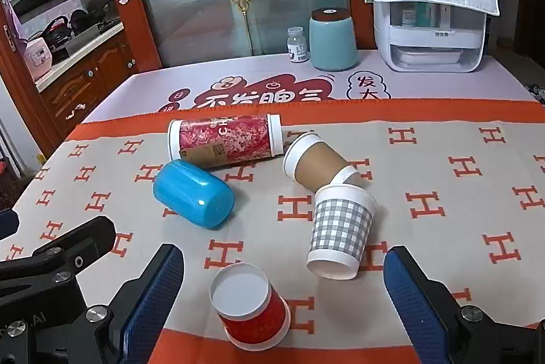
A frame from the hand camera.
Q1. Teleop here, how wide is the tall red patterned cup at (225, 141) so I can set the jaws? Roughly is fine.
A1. 7 centimeters

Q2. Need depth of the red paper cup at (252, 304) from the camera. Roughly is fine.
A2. 24 centimeters

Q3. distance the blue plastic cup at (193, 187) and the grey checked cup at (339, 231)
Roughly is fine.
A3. 20 centimeters

